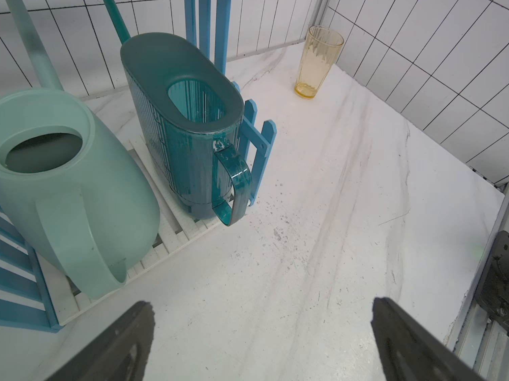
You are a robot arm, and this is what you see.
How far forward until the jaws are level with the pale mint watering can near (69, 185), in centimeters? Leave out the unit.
9.3
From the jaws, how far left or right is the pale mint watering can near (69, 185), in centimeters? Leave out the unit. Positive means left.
14.2
